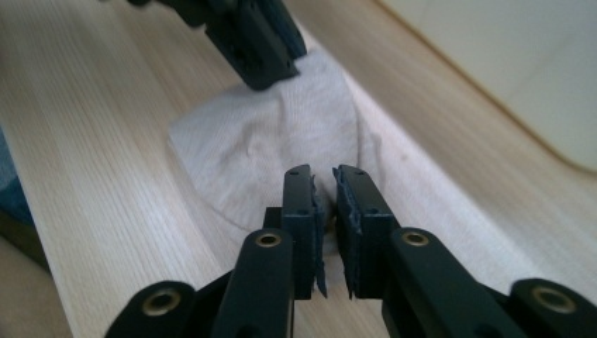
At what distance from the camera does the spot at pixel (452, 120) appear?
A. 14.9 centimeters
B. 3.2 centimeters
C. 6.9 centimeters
A.
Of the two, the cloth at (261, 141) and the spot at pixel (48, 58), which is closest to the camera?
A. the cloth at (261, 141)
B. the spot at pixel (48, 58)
A.
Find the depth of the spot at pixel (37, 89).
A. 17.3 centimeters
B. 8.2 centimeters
A.
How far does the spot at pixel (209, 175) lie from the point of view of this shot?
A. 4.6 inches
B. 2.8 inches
A.
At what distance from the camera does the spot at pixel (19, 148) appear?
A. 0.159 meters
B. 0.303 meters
A.
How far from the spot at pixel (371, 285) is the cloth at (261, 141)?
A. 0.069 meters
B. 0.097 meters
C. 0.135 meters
A.
